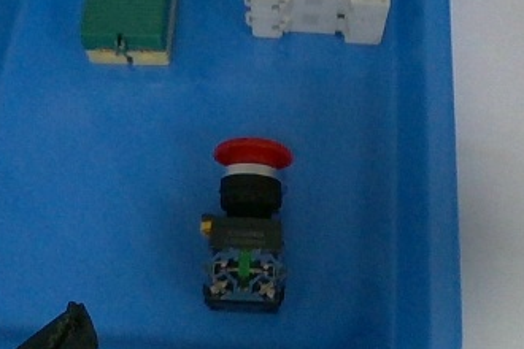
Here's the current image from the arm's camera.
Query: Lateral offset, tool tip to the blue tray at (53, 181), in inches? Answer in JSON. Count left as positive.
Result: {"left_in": 4.9}
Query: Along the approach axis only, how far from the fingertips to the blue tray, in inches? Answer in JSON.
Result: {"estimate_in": 7.9}
